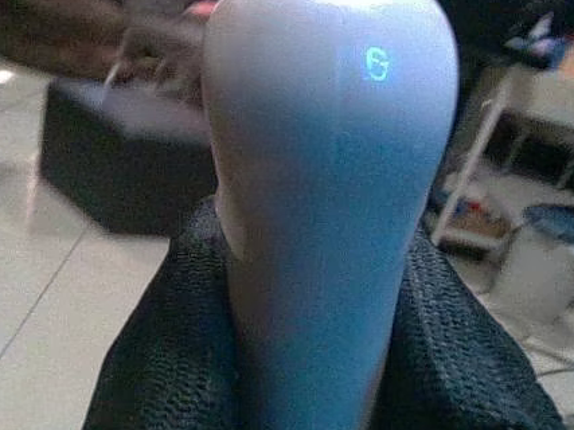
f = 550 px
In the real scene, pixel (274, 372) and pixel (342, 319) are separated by 1 centimeter, point to point.
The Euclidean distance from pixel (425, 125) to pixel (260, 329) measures 3 centimeters.
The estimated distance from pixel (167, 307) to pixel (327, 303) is 2 centimeters.
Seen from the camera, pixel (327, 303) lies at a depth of 6 centimeters.
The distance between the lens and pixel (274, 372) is 6 centimeters.
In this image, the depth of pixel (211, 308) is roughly 6 centimeters.
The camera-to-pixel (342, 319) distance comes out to 6 centimeters.
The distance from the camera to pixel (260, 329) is 6 centimeters.
